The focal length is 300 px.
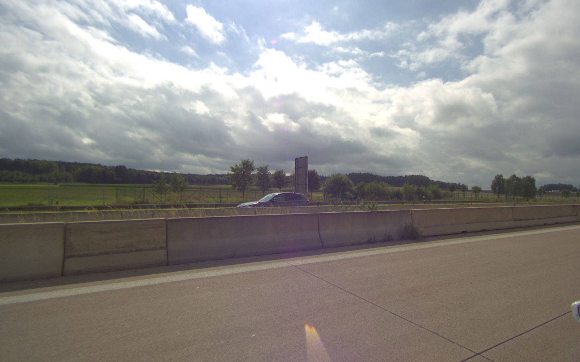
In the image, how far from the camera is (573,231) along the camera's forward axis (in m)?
10.4

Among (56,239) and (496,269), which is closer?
(56,239)

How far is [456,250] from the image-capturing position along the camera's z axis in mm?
6941

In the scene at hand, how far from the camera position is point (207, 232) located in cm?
620

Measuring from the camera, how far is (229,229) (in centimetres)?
637

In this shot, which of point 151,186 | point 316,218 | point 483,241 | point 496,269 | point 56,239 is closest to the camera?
point 56,239

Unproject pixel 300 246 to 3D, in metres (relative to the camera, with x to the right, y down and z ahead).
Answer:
(0.25, 1.46, 7.04)

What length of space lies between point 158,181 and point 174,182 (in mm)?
2879

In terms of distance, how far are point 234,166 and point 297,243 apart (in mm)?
50389

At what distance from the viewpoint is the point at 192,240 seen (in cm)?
598

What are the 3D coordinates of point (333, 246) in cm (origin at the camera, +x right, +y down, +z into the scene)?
(105, 151, 728)

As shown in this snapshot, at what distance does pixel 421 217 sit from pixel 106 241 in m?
8.46

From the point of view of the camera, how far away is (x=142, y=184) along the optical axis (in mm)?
32042

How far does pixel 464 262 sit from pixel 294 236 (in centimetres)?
354

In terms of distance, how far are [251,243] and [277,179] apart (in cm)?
6048

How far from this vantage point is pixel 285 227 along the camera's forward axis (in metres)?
7.09

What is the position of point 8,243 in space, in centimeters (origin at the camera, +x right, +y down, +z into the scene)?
(-429, 91, 465)

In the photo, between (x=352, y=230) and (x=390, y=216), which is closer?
(x=352, y=230)

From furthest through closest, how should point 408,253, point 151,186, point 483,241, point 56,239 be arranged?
1. point 151,186
2. point 483,241
3. point 408,253
4. point 56,239

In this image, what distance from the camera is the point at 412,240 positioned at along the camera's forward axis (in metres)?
8.10

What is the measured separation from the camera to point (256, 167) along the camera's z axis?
205 ft

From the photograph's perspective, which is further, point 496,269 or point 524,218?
point 524,218

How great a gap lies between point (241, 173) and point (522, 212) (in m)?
47.2
